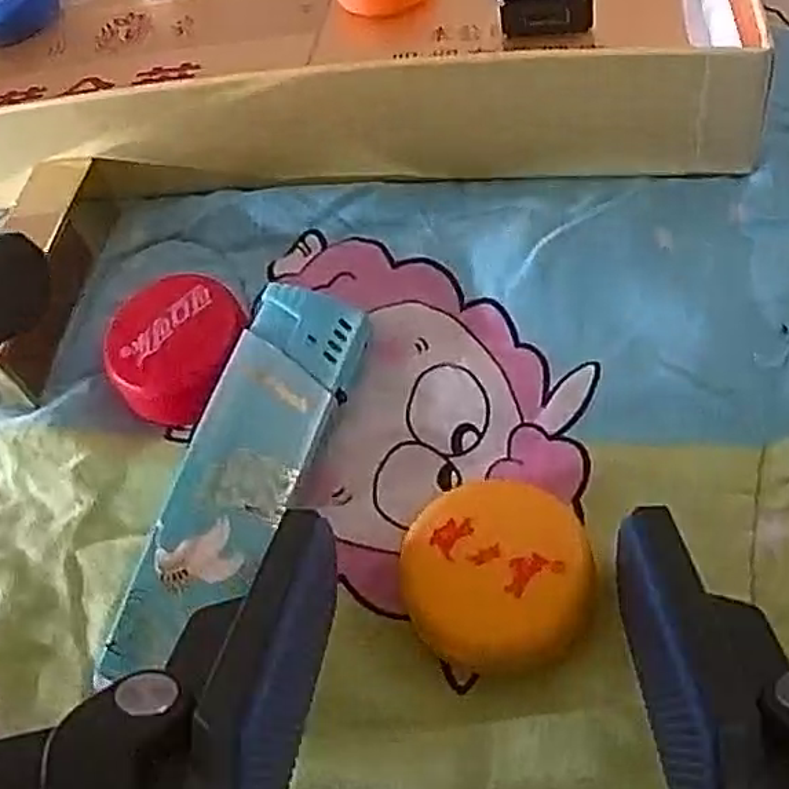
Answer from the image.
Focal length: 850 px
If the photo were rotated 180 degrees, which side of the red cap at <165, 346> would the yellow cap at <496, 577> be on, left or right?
Left.
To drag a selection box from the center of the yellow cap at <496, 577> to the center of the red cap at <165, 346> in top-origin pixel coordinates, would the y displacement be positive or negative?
Negative.
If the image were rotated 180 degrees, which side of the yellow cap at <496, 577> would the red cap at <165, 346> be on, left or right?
Right.
